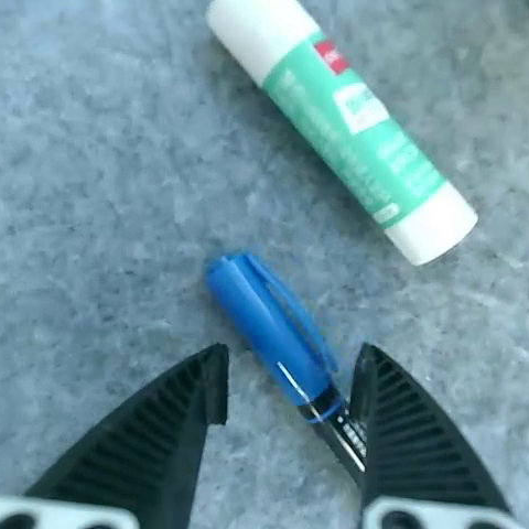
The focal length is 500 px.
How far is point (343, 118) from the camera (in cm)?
11.5
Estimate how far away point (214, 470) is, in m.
0.126
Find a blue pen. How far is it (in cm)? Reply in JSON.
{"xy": [260, 305], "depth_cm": 11.9}
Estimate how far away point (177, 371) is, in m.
0.108
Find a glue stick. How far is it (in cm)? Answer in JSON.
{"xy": [272, 38], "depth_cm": 11.5}
